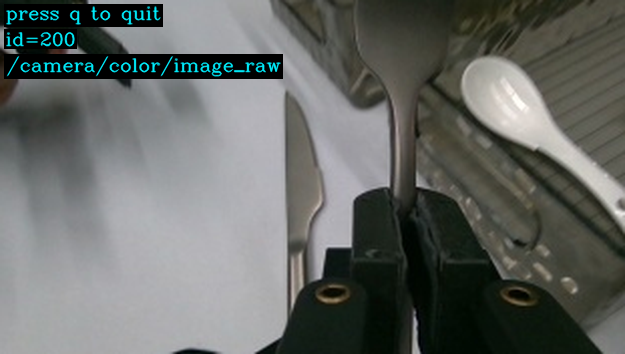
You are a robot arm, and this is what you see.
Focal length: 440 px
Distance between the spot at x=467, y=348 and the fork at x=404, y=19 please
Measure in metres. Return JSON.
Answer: {"result_m": 0.059}
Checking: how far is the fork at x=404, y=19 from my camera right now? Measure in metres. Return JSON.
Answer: {"result_m": 0.081}
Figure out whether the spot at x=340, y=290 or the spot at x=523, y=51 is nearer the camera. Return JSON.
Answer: {"result": "spot at x=340, y=290"}
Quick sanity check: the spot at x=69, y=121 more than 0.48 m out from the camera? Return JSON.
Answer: {"result": false}
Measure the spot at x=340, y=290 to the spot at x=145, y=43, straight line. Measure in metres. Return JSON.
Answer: {"result_m": 0.375}
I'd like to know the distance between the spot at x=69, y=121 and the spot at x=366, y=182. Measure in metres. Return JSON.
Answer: {"result_m": 0.232}
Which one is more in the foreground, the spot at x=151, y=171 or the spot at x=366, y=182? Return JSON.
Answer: {"result": "spot at x=366, y=182"}
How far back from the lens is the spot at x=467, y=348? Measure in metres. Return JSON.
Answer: {"result_m": 0.068}
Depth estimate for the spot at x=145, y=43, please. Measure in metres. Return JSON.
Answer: {"result_m": 0.387}
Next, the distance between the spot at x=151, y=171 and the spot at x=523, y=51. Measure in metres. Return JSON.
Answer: {"result_m": 0.254}
